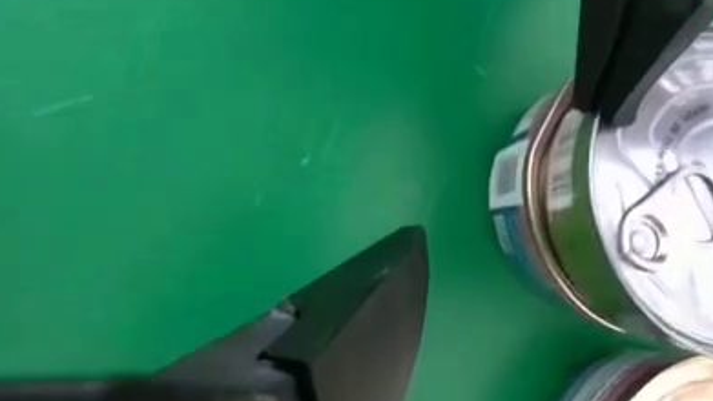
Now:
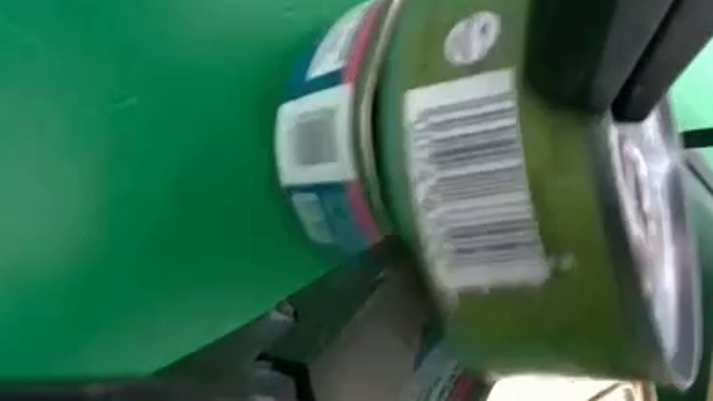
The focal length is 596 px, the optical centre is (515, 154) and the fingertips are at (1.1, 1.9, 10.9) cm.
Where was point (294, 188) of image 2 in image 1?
[494, 211]
